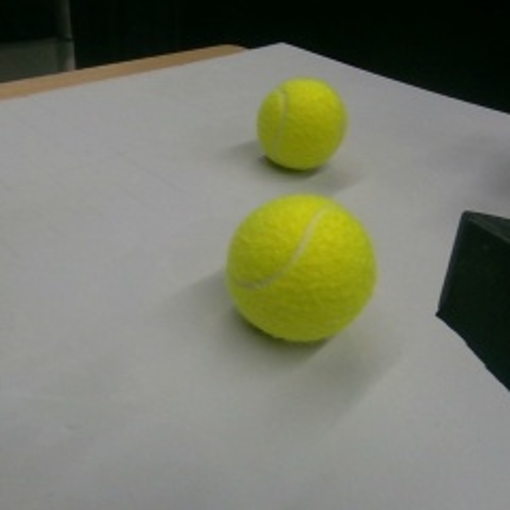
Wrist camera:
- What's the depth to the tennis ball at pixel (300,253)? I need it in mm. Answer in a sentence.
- Measured from the camera, the tennis ball at pixel (300,253) is 190 millimeters away.
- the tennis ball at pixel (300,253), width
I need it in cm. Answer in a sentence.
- The real width of the tennis ball at pixel (300,253) is roughly 6.4 centimeters.
